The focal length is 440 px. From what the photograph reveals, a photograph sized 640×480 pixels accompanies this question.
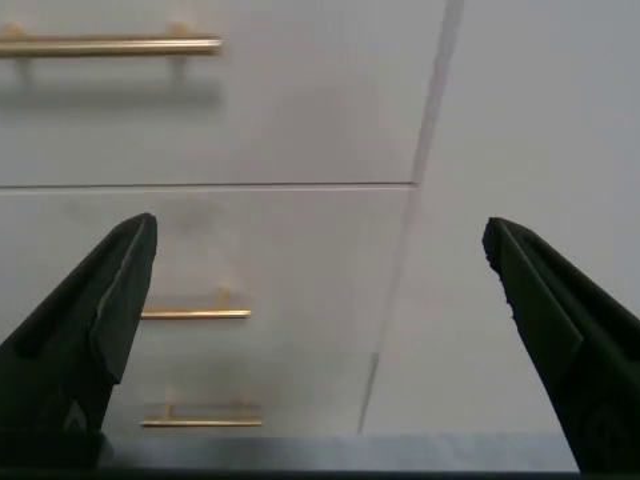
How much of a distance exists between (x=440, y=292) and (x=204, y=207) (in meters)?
0.246

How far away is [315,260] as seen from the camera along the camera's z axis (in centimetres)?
38.9

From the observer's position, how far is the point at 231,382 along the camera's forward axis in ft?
1.744

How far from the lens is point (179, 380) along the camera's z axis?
519 millimetres

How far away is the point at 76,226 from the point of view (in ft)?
1.101

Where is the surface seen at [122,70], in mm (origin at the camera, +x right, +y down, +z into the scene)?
(-120, -103, 256)

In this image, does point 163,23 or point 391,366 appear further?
point 391,366

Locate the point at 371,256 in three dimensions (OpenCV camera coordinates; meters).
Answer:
(0.045, 0.015, 0.392)

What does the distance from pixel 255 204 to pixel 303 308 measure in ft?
0.466

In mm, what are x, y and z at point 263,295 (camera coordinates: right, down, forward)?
(-55, 53, 415)

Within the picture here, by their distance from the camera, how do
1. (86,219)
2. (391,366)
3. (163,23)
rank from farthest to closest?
(391,366)
(86,219)
(163,23)

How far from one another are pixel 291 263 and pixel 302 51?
185mm

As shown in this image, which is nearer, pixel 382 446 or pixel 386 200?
pixel 386 200

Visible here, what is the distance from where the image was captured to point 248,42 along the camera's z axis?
254mm

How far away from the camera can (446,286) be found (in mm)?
433

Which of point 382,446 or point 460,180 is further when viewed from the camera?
point 382,446

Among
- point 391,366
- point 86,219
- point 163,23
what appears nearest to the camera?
point 163,23

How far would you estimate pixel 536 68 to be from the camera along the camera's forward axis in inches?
11.20

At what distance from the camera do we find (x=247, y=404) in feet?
1.898

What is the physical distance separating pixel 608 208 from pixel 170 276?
381 millimetres

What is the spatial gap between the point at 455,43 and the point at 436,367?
39.8 centimetres

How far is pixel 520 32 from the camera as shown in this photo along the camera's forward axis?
0.267m

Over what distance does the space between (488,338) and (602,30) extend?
0.338 meters
